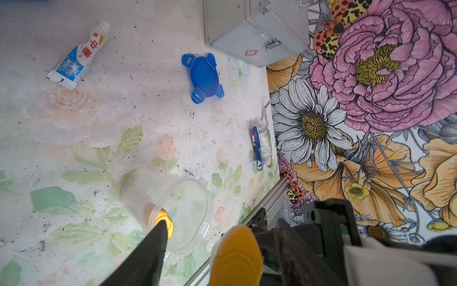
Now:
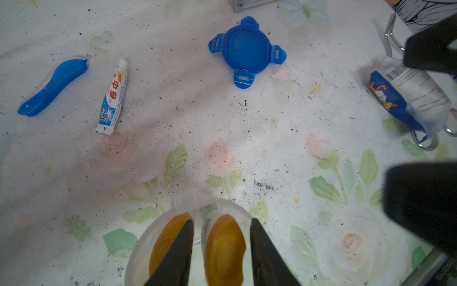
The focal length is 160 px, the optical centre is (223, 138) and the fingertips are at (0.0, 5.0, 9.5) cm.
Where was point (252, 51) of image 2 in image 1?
[208, 80]
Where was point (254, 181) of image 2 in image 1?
[184, 167]
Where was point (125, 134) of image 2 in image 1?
[85, 95]
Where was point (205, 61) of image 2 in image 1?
[176, 67]
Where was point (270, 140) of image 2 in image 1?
[200, 144]
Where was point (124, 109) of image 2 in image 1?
[91, 70]
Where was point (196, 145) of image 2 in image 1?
[152, 130]
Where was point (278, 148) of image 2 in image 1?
[203, 150]
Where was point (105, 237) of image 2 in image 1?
[33, 193]
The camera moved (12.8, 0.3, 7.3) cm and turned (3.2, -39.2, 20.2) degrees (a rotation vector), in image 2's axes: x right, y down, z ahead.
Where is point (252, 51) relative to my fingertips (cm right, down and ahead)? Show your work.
In image 1: (208, 80)
Lens distortion: small
With the camera's turn undone = (208, 80) rotated by (-3.2, 39.2, -20.2) degrees = (304, 71)
Shift in x = 304 - 252 = 52 px
Pixels from centre = 304 - 223 = 81 px
Depth = (focal length * move right - pixels from centre * move ahead) / shift = (160 * 12.8 - 81 * 7.3) / 52 = (2048 - 591.3) / 52 = 1456.7 / 52 = 28.0 cm
Right of the camera ≈ 5.1 cm
Down from the camera ≈ -14.3 cm
From the fingertips = (right, down, depth) - fingertips = (5.1, -14.3, 28.0) - (0.0, 5.0, 9.5) = (5.1, -19.3, 18.5) cm
Would closing now pinch that exact spot? no
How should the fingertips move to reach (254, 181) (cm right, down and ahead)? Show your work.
In image 1: (184, 167)
Lens distortion: small
With the camera's turn undone = (184, 167) rotated by (-3.2, 39.2, -20.2) degrees = (314, 172)
Shift in x = 314 - 254 = 60 px
Pixels from centre = 314 - 223 = 91 px
Depth = (focal length * move right - pixels from centre * move ahead) / shift = (160 * 12.8 - 91 * 7.3) / 60 = (2048 - 664.3) / 60 = 1383.7 / 60 = 23.1 cm
Right of the camera ≈ 4.5 cm
Down from the camera ≈ 5.7 cm
From the fingertips = (right, down, depth) - fingertips = (4.5, 5.7, 23.1) - (0.0, 5.0, 9.5) = (4.5, 0.7, 13.6) cm
Would closing now pinch that exact spot? no
